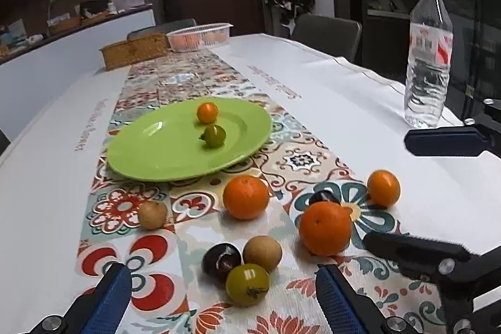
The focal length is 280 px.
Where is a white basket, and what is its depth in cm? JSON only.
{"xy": [207, 35], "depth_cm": 95.4}
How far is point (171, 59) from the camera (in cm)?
89.8
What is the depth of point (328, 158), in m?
0.302
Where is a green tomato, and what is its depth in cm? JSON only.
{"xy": [215, 134], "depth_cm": 33.0}
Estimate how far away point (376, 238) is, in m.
0.117
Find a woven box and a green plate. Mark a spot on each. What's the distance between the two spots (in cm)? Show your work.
Woven box: pixel (146, 47), depth ≈ 94.2 cm
Green plate: pixel (158, 147), depth ≈ 36.4 cm
Gap across the image ≈ 53.1 cm
Depth gap = 94.2 - 36.4 = 57.8 cm
Straight-line distance = √(gap across the image² + depth gap²) = √(53.1² + 57.8²) = 78.5 cm
